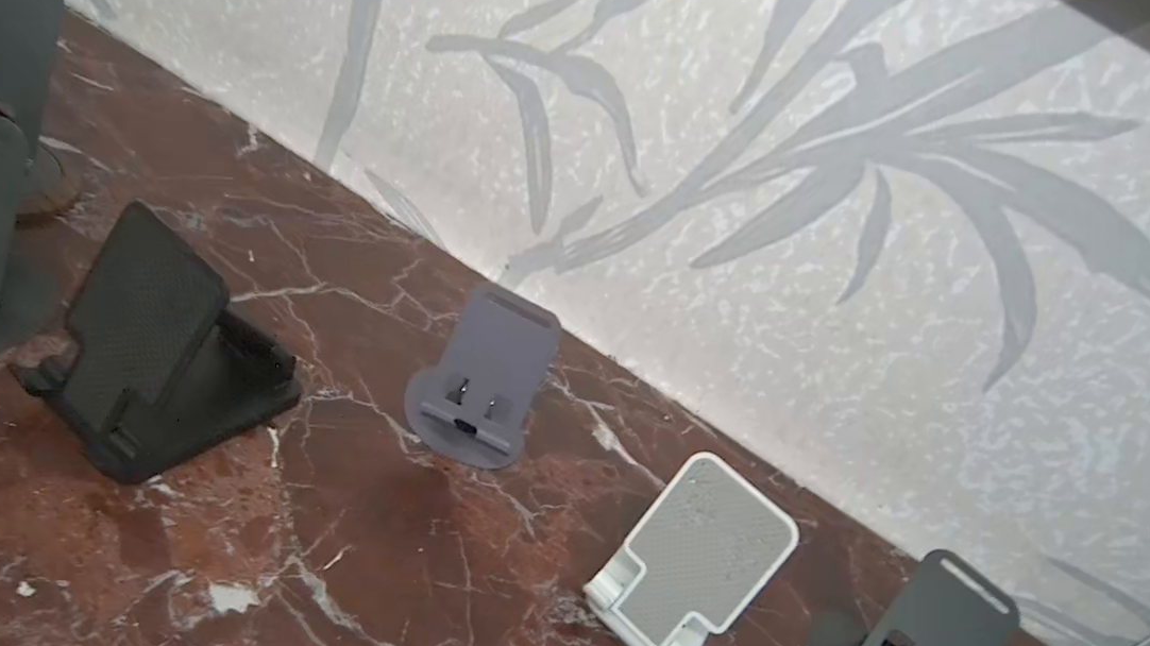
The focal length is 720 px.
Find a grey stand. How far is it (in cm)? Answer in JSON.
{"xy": [474, 395], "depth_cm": 42.1}
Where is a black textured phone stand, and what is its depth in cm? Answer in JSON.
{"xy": [176, 373], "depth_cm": 31.4}
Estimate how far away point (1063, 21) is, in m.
0.453
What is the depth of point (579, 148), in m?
0.592
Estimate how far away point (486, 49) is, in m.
0.585
